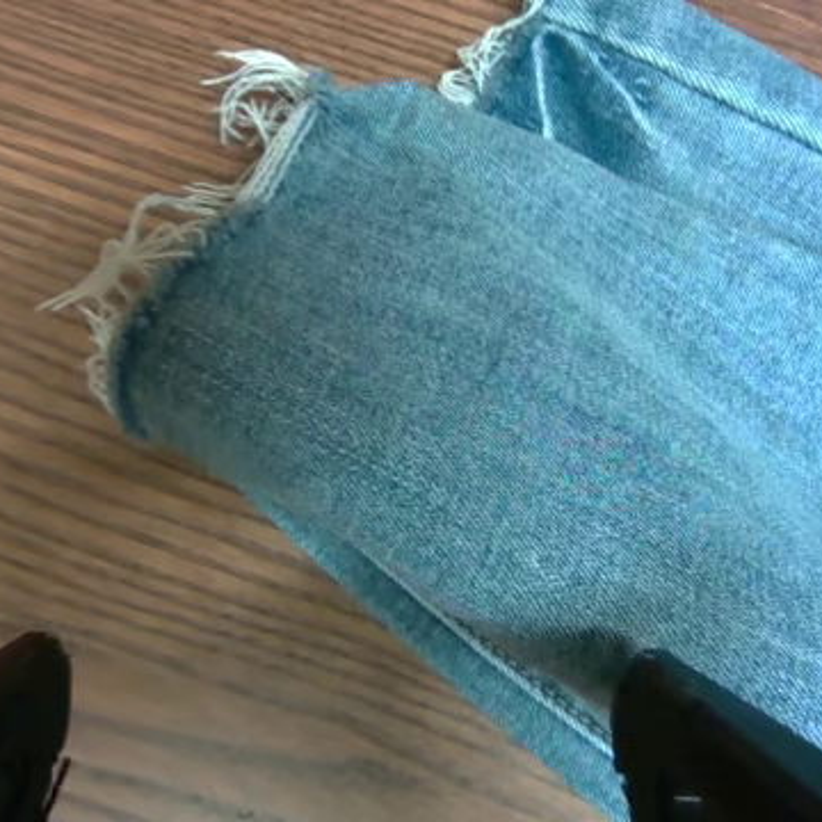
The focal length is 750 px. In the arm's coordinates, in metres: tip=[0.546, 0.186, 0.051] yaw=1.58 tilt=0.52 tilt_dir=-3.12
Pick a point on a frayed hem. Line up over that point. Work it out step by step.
Frayed hem: pixel (188, 229)
Going straight down, the gripper lands at: (344, 600)
Error right in the picture ~ -0.032 m
Error up in the picture ~ 0.073 m
Picture right, in the arm's axes = (cos(yaw), sin(yaw)) = (cos(1.58), sin(1.58)) = (-0.009, 1.000)
Picture up, in the arm's axes = (-sin(yaw), cos(yaw)) = (-1.000, -0.009)
Move = error right * picture right + error up * picture up = -0.032 * (-0.009, 1.000) + 0.073 * (-1.000, -0.009) = (-0.073, -0.033) m
Target = tip + move = (0.546, 0.186) + (-0.073, -0.033) = (0.473, 0.153) m
Distance to move = sqrt((-0.073)**2 + (-0.033)**2) = 0.080 m
Lined up already (within 0.02 m)? 0.080 >= 0.02, so no
